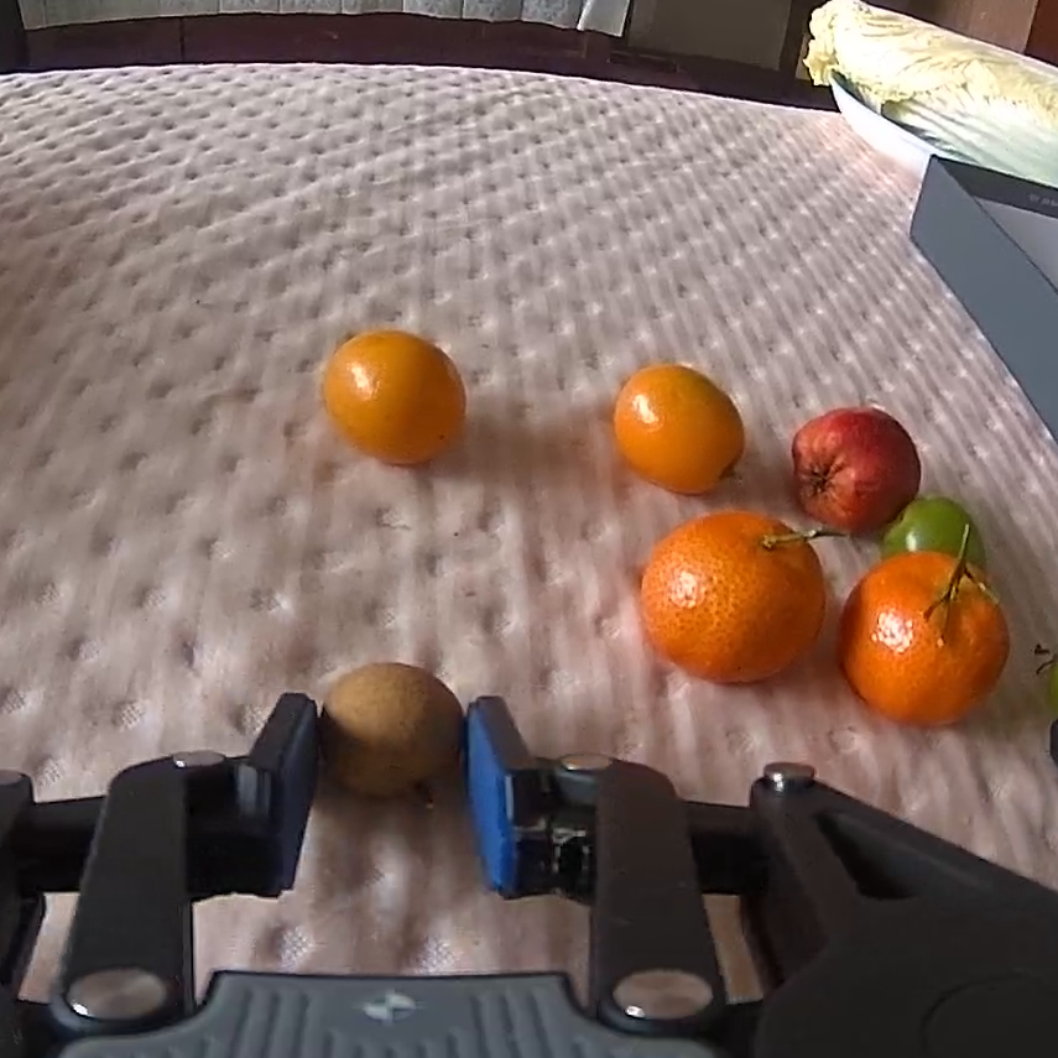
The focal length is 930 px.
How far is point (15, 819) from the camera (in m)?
0.09
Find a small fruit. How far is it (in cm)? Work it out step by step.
Pixel: (679, 434)
Opposite edges: (626, 384), (726, 473)
Apparent size = √((726 − 626)² + (473 − 384)²) = 134 px
Physical size ≈ 3.4 cm
Distance from the camera = focal length × physical size / apparent size = 930 × 3.4 / 134 = 23.6 cm
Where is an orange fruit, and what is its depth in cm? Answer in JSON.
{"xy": [735, 595], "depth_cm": 17.5}
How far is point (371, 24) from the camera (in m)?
1.58
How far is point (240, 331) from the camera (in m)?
0.28
